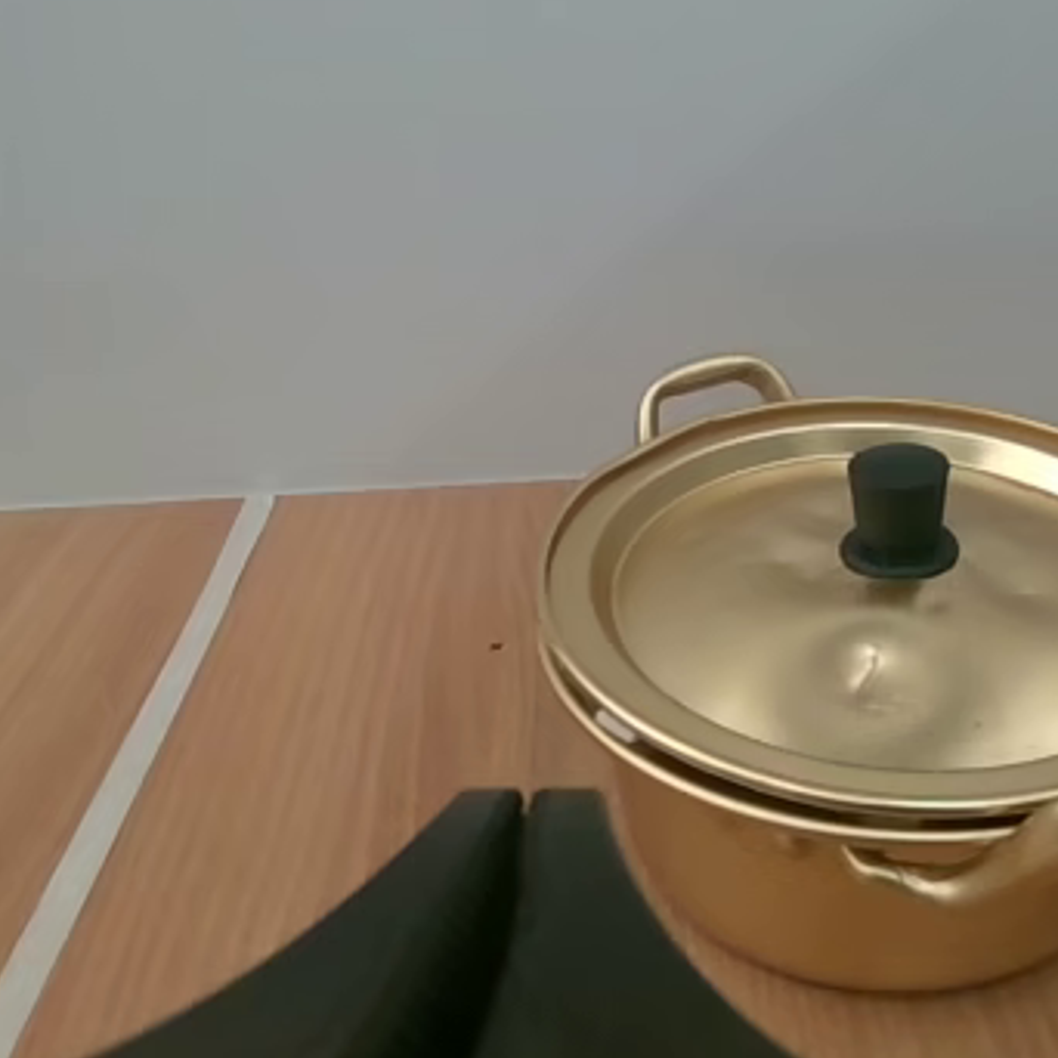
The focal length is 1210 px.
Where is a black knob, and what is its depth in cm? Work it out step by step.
Position in the image: (901, 542)
Endpoints: (900, 443), (900, 576)
Size in pixels = 576 − 443 = 133 px
Physical size ≈ 3.1 cm
Distance = focal length × physical size ÷ size in pixels = 1210 × 3.1 ÷ 133 = 28.2 cm
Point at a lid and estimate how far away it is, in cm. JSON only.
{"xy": [867, 607], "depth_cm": 27.2}
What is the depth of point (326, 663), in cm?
39.8
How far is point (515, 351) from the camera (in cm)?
47.5
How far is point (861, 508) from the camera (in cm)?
28.0
